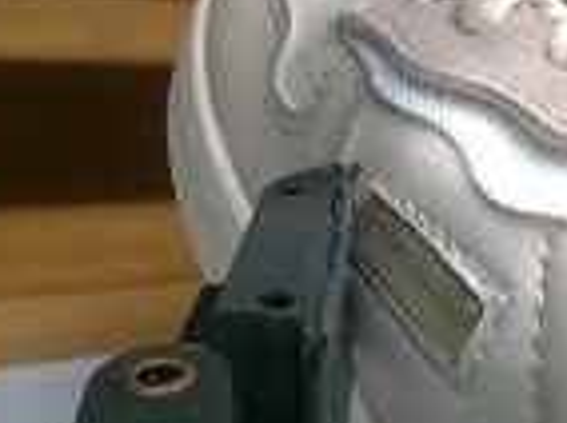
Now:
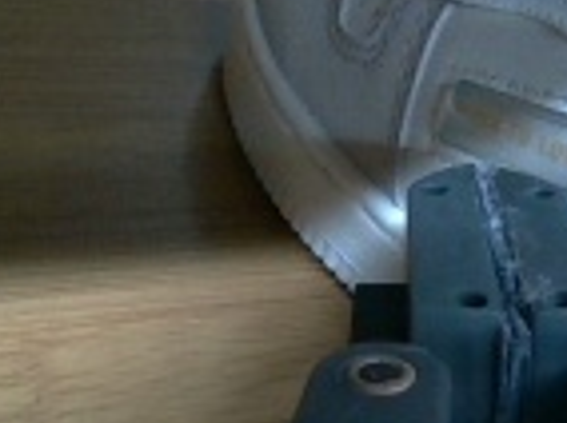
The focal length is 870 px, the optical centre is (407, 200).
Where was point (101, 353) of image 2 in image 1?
out of view
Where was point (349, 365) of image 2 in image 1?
on the gripper
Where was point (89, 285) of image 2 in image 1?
out of view
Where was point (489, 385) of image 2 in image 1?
on the gripper
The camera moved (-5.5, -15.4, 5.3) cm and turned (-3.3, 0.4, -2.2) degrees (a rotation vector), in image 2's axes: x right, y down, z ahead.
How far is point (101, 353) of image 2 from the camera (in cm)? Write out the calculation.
Same point in image 1: out of view, so can't triangulate
Estimated depth ≈ 11.7 cm
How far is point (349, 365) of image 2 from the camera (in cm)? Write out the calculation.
Same point in image 1: it moves with the camera, so can't triangulate
Estimated depth ≈ 7.0 cm
